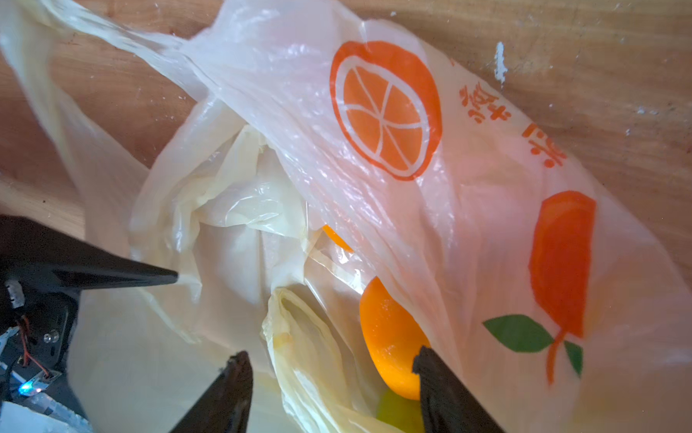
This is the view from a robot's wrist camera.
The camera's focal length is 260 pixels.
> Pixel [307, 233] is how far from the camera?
216 mm
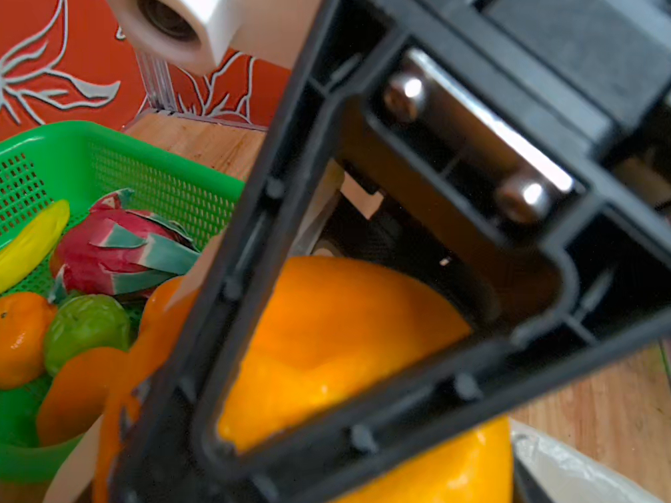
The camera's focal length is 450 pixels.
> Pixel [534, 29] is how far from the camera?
59 mm
